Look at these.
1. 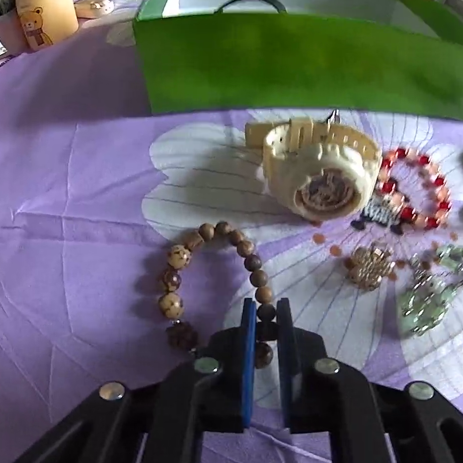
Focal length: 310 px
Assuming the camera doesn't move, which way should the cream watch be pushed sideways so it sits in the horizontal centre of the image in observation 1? left
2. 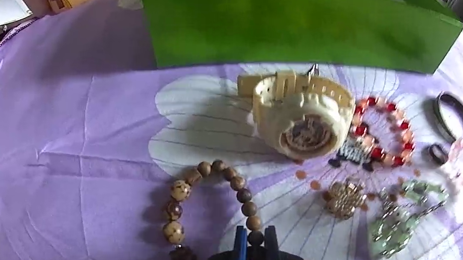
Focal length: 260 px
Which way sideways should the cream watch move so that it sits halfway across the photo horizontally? left
